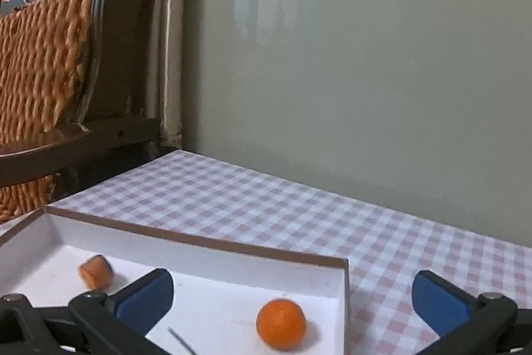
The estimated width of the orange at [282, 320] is 3.8 cm.
